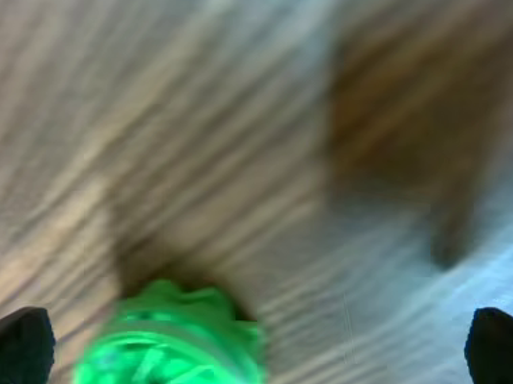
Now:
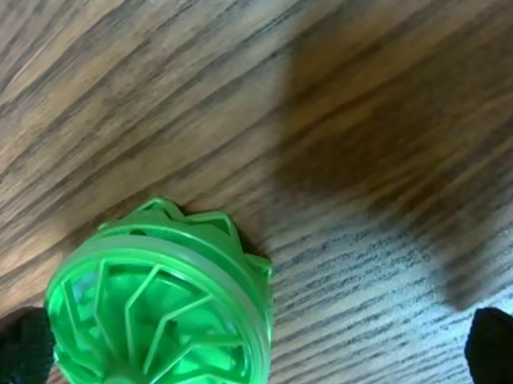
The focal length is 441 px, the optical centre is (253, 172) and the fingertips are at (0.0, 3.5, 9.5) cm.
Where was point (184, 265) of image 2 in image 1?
[180, 342]
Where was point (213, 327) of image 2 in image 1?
out of view
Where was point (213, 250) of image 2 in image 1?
[204, 326]
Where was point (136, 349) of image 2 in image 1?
out of view
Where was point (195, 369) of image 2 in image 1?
out of view
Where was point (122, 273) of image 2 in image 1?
[135, 349]
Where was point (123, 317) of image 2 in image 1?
out of view
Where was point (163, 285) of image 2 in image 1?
[166, 358]
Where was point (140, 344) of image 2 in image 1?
out of view
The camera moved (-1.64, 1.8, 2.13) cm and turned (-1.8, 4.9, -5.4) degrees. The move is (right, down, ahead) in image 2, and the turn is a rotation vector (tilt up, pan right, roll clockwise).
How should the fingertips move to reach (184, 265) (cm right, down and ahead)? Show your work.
In image 1: (180, 342)
Lens distortion: small
With the camera's turn undone = (180, 342) rotated by (1.8, -4.9, 5.4) degrees = (126, 320)
Disparity in x = 126 − 184 = -58 px
Pixels from centre = 126 − 253 = -127 px
Depth = (focal length × move right − pixels from centre × move ahead) ÷ disparity = (441 × (-1.64) − (-127) × 2.13) ÷ (-58) = (-723.24 − (-270.51)) ÷ (-58) = -452.73 ÷ (-58) = 7.8 cm
Right of the camera = (x − centre x) × depth ÷ focal length = (184 − 253) × 7.8 ÷ 441 = -1.2 cm
Down from the camera = (y − centre y) × depth ÷ focal length = (265 − 172) × 7.8 ÷ 441 = 1.6 cm
Offset = (right, down, depth) − fingertips = (-1.2, 1.6, 7.8) − (0.0, 3.5, 9.5) = (-1.2, -1.9, -1.7) cm
Between the fingers? no
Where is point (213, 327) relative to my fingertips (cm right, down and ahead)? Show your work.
In image 1: out of view, so can't triangulate
Depth by eye ≈ 8.7 cm
Right of the camera = (x − centre x) × depth ÷ focal length = (213 − 253) × 8.7 ÷ 441 = -0.8 cm
Down from the camera = (y − centre y) × depth ÷ focal length = (327 − 172) × 8.7 ÷ 441 = 3.1 cm
Offset = (right, down, depth) − fingertips = (-0.8, 3.1, 8.7) − (0.0, 3.5, 9.5) = (-0.8, -0.4, -0.8) cm
Between the fingers? yes
